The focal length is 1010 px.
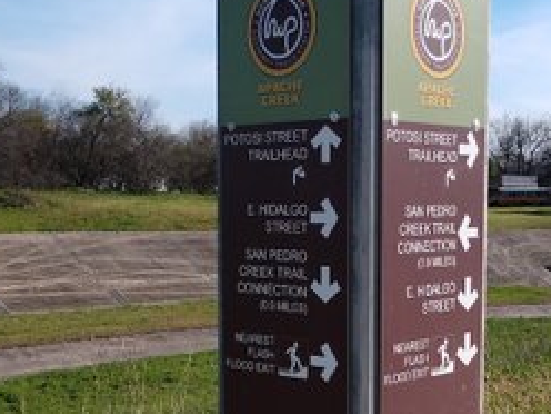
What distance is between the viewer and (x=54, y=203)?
37.9 m

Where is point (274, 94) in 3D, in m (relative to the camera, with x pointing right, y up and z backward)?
(0.00, 0.35, -3.19)

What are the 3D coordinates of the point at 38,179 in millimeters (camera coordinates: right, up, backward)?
(-10120, 1190, -43609)

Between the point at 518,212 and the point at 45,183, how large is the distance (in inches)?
1137

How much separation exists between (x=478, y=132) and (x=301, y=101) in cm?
67

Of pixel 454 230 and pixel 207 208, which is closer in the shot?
pixel 454 230

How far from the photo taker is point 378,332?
3008 millimetres

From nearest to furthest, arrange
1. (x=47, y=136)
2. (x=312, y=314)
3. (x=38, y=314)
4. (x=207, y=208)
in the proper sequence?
(x=312, y=314)
(x=38, y=314)
(x=207, y=208)
(x=47, y=136)

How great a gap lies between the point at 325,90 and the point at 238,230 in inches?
21.9

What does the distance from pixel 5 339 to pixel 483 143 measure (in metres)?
17.9

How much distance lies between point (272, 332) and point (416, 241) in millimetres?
544

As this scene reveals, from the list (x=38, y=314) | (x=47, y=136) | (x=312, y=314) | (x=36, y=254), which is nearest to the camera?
(x=312, y=314)

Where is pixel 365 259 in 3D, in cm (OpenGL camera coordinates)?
(27, -15, -297)

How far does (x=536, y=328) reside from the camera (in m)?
22.5

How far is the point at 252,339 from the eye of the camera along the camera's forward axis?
326cm

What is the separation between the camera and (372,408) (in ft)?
9.92

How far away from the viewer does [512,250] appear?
126 ft

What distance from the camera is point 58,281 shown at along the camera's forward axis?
89.7ft

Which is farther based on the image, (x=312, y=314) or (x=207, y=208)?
(x=207, y=208)

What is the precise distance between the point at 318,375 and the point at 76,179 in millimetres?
57750

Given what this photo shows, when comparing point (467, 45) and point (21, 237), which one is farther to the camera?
point (21, 237)

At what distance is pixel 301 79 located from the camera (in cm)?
311

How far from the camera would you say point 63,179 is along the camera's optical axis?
57448 millimetres
